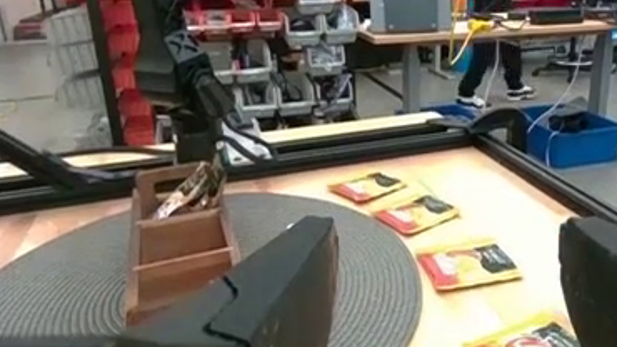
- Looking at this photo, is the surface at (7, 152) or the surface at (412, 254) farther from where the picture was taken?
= surface at (7, 152)
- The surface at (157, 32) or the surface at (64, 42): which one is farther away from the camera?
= surface at (64, 42)
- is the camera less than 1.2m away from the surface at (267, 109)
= No
